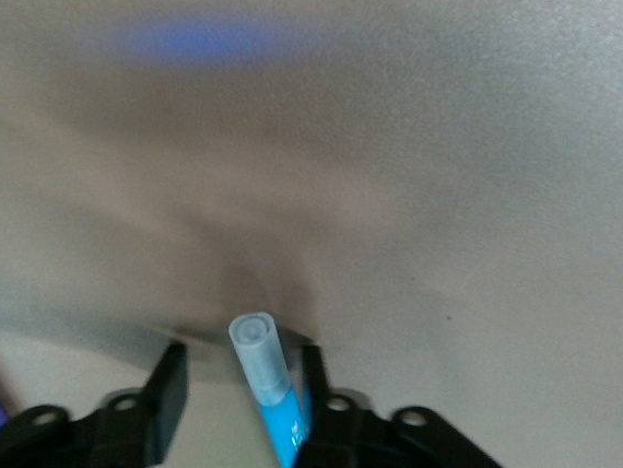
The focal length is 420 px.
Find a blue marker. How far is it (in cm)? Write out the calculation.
Location: (253, 331)
Opposite edges: (256, 398), (291, 385)
Apparent size = √((291 - 256)² + (398 - 385)²) = 37 px
Real size ≈ 1.3 cm
Depth = focal length × real size / apparent size = 420 × 1.3 / 37 = 14.8 cm
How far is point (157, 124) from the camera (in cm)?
10.3
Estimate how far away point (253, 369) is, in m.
0.137
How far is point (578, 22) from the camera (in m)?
0.094
